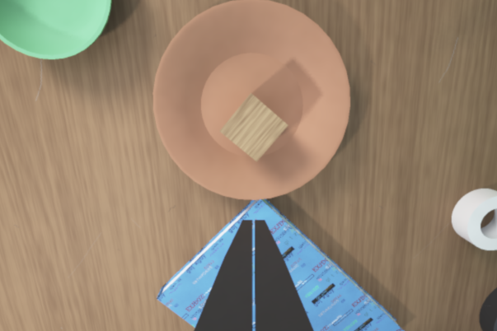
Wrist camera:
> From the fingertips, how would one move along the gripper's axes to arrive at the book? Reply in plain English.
0.059 m right, 0.130 m down and 0.088 m forward, gripper frame.
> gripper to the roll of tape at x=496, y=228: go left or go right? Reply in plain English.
Right, that's it.
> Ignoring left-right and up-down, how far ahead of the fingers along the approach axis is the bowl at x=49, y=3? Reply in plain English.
Roughly 0.134 m ahead of the tips.
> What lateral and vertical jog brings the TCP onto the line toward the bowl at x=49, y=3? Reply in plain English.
0.165 m left and 0.115 m up, then it's aligned.
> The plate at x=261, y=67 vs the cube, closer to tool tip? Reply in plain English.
The cube sits closer.
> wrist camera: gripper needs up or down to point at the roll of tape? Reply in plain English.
The answer is down.
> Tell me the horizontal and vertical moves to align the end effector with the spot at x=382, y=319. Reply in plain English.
I'd say 0.135 m right and 0.181 m down.
